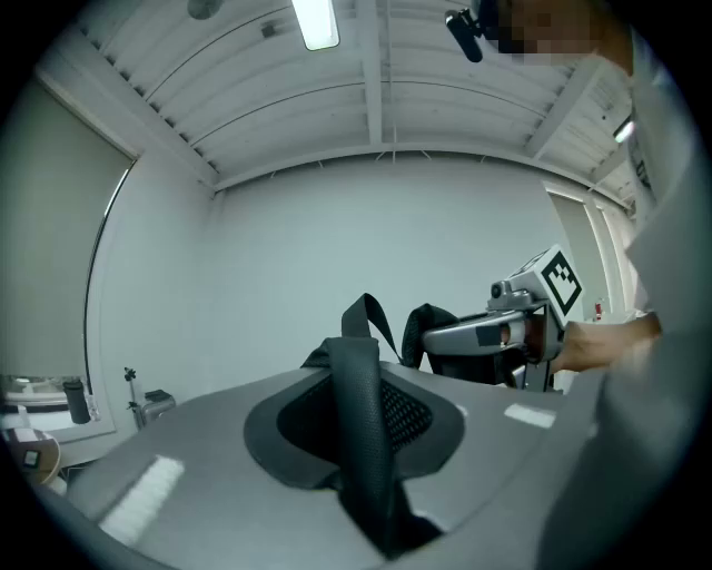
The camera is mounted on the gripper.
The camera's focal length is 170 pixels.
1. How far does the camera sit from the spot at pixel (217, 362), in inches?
I'd say 50.9 inches.
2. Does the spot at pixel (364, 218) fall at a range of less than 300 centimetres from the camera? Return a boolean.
True
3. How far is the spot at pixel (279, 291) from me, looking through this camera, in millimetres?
Depth: 1368 millimetres.
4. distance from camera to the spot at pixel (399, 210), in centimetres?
140.6 centimetres from the camera.
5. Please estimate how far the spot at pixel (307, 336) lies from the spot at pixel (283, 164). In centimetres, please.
I get 173.7 centimetres.
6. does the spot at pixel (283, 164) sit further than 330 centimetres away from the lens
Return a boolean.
False
